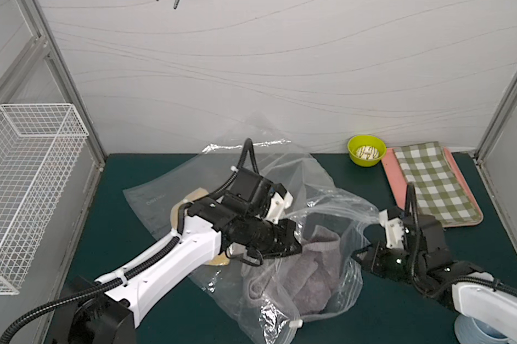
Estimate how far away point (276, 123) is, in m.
1.180
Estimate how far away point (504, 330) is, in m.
0.555
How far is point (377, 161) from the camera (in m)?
1.205
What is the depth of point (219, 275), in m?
0.954
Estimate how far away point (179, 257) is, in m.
0.535
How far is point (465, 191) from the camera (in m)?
1.144
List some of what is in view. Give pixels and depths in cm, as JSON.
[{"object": "green small bowl", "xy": [365, 150], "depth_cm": 121.3}]
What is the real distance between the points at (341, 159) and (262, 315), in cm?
59.8
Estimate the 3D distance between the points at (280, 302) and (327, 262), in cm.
14.5
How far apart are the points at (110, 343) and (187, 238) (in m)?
0.168
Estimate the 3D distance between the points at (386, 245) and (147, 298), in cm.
49.5
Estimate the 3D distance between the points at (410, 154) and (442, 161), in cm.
9.3
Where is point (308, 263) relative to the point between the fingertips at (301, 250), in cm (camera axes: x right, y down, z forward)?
1.8, 3.3, 3.1
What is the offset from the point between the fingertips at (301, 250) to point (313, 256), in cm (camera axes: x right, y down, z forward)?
3.0, 1.9, 4.0
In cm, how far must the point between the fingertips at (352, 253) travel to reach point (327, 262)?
6.0
